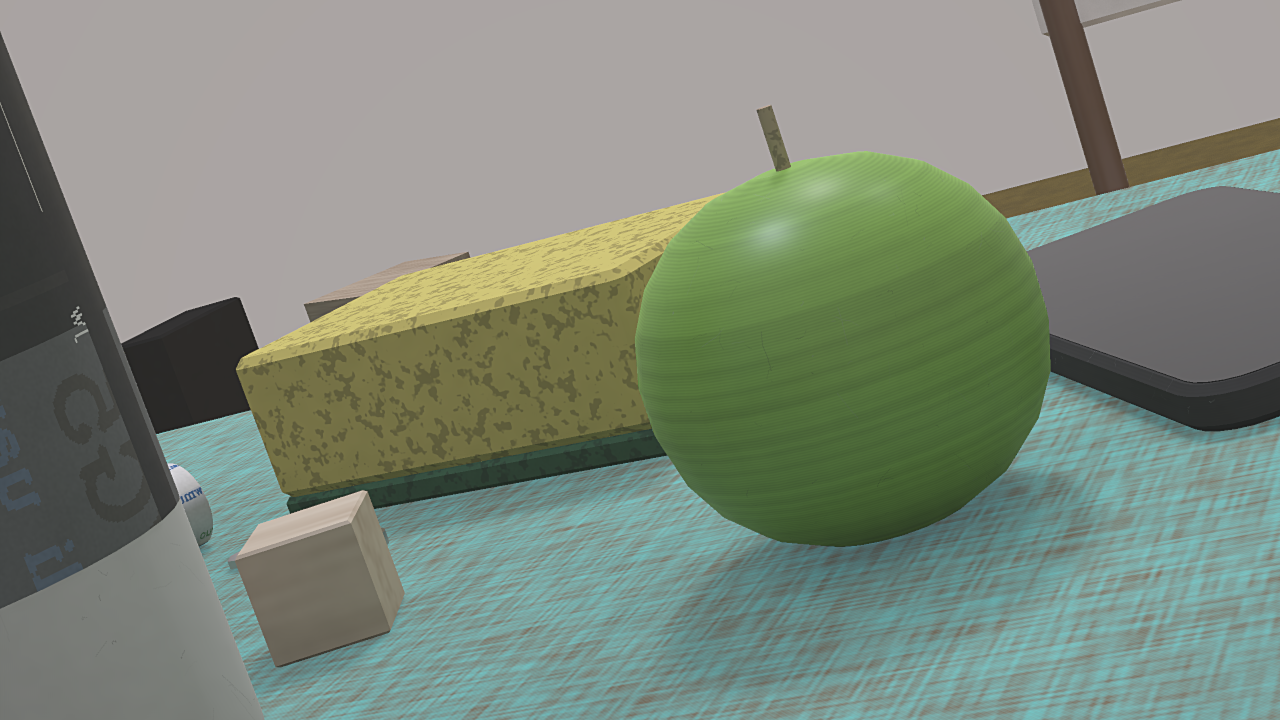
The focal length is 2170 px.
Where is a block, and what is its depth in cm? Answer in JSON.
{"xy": [321, 579], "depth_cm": 38.5}
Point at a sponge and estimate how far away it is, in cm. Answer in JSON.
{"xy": [468, 372], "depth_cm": 46.5}
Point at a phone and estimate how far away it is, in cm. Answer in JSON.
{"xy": [1173, 307], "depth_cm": 39.4}
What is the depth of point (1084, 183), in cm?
478.1
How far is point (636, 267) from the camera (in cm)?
44.5
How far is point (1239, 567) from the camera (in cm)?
28.4
